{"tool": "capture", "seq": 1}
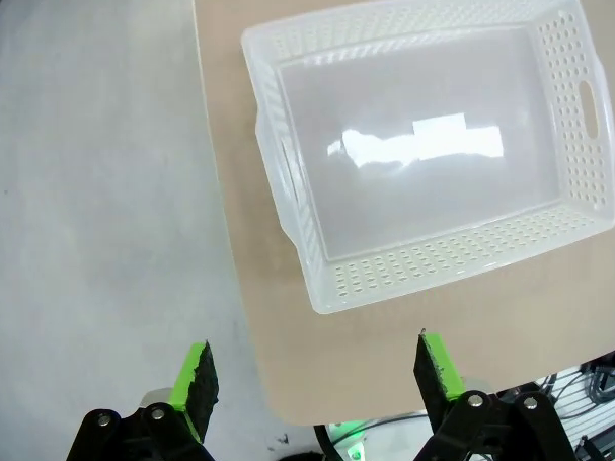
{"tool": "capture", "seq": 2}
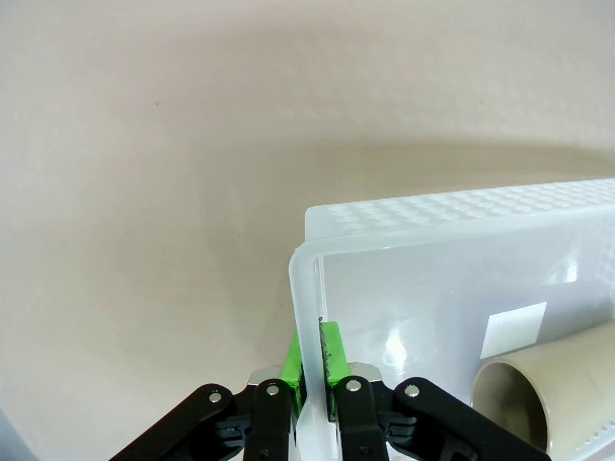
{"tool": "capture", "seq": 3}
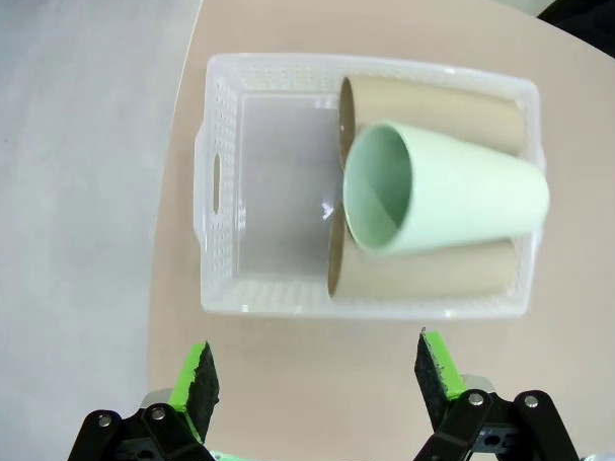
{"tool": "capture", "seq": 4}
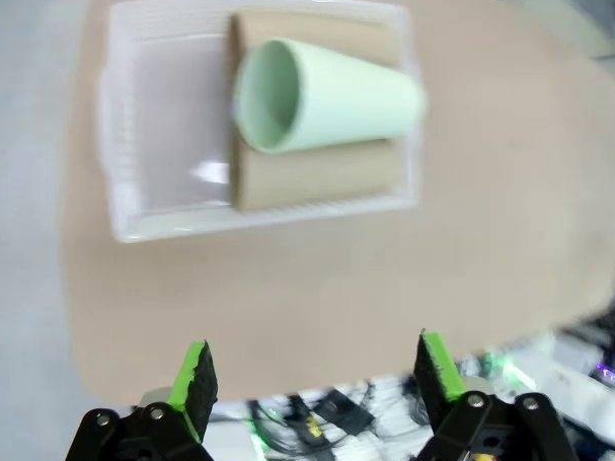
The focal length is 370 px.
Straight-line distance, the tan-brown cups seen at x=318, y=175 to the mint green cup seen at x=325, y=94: 9.6 cm.
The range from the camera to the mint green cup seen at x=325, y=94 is 24.2 cm.
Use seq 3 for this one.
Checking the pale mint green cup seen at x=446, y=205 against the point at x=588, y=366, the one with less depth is the pale mint green cup seen at x=446, y=205.
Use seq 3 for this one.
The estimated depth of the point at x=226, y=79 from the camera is 29.8 cm.
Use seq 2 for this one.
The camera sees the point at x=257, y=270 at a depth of 22.3 cm.
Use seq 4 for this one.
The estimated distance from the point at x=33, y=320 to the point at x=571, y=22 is 331.4 cm.
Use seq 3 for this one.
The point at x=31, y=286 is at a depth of 124.4 cm.
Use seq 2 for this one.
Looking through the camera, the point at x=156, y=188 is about 20.8 cm away.
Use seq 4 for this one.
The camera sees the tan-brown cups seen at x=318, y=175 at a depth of 32.7 cm.
